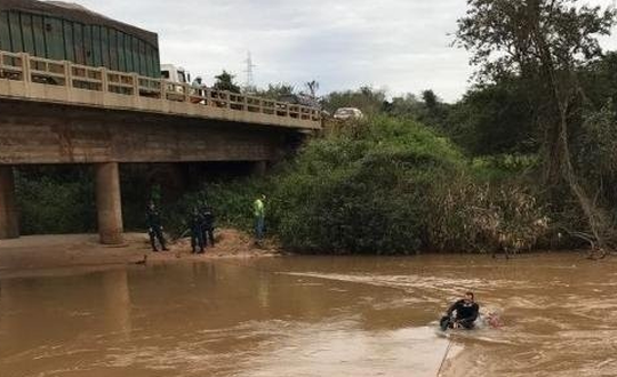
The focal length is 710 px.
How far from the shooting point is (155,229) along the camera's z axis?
2545cm

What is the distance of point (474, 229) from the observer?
24.2 meters

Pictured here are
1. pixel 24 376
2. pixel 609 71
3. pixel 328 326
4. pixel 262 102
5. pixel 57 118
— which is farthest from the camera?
pixel 262 102

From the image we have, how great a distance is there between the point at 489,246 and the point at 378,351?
42.9 ft

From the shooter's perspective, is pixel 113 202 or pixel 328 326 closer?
pixel 328 326

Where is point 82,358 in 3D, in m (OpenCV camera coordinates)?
(-3.80, 2.86, 12.04)

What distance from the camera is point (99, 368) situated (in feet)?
37.5

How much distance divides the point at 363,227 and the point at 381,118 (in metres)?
12.2

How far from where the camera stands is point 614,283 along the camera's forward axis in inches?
723

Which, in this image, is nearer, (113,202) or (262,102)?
(113,202)

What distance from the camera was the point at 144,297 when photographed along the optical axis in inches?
696

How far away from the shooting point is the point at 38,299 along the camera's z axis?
1741 cm

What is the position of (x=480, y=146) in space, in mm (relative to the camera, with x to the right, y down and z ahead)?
(7768, -1884, 32110)

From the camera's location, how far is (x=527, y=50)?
88.4 ft

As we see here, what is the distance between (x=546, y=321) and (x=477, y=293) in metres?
3.32

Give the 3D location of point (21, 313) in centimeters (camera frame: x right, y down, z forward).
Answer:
(-636, 277, 1585)

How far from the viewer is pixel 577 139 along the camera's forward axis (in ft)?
87.1

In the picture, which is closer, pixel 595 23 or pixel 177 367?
pixel 177 367

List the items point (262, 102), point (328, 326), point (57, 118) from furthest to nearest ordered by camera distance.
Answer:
point (262, 102), point (57, 118), point (328, 326)

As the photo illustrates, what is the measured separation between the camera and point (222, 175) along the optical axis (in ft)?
124

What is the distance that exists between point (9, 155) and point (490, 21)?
1739 cm

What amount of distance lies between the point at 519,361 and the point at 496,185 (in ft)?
51.1

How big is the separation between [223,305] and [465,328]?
576 centimetres
